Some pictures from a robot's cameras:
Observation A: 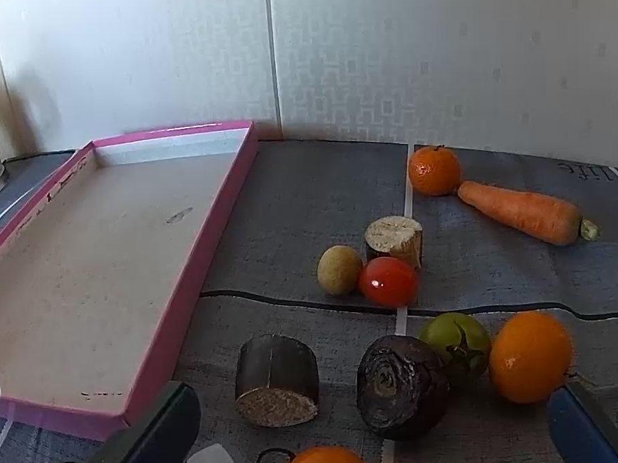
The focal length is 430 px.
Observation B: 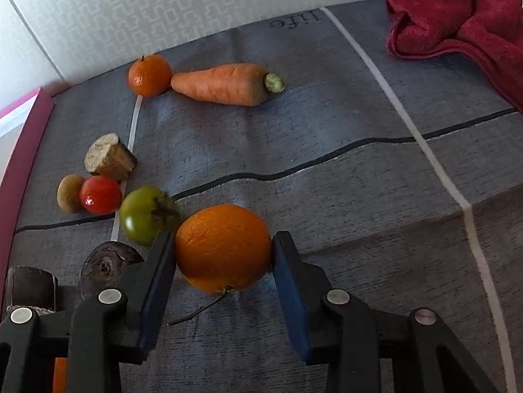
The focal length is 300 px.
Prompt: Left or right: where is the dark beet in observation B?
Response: left

